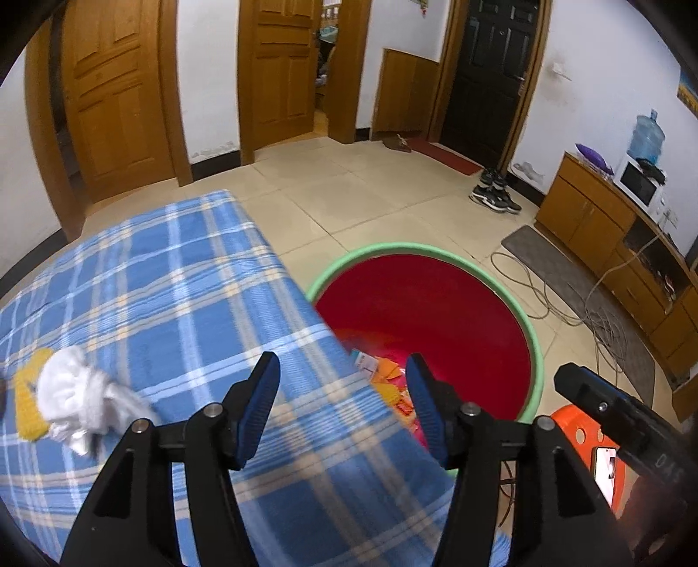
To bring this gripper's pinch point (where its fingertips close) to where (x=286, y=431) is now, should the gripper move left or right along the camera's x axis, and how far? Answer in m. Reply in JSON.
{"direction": "left", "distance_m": 0.036}

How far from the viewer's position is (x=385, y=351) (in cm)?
43.6

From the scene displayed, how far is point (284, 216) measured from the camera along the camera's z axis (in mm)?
1230

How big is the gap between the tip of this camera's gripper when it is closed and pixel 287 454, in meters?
0.074

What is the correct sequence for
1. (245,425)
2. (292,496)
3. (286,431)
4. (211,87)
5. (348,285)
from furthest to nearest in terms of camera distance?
(211,87) > (348,285) > (286,431) > (292,496) > (245,425)

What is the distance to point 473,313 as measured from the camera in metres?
0.304

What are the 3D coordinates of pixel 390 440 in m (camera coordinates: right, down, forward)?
(0.028, 0.095, 0.148)

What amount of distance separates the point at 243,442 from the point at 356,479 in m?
0.099

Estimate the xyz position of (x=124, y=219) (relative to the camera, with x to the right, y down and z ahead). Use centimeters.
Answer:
(-132.7, -41.7, 116.2)

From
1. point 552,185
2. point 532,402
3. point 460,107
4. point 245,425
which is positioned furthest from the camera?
point 460,107

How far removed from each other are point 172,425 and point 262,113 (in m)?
2.174

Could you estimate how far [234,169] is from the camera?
5.146 feet

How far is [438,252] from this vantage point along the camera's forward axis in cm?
29.2

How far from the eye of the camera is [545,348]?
0.840 meters

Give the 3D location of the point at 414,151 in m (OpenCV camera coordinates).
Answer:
(0.596, -1.193, 2.068)

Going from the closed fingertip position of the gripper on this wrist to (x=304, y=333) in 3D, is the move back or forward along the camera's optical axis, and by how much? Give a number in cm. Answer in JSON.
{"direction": "forward", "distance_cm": 6.5}

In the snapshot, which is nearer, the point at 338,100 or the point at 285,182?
the point at 285,182

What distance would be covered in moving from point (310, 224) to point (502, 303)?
1.047 meters

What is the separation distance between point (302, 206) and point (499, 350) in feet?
3.980

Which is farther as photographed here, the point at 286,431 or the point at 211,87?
the point at 211,87

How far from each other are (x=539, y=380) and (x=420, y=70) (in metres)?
2.608

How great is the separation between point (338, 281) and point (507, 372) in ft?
0.694

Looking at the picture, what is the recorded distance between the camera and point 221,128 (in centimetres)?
132.1

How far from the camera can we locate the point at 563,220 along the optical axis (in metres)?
1.229

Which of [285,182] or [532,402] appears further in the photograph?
[285,182]

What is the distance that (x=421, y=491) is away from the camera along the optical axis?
12.5 centimetres

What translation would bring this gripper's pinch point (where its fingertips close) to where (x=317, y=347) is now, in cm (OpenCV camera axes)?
(-2.0, 0.8, 5.8)
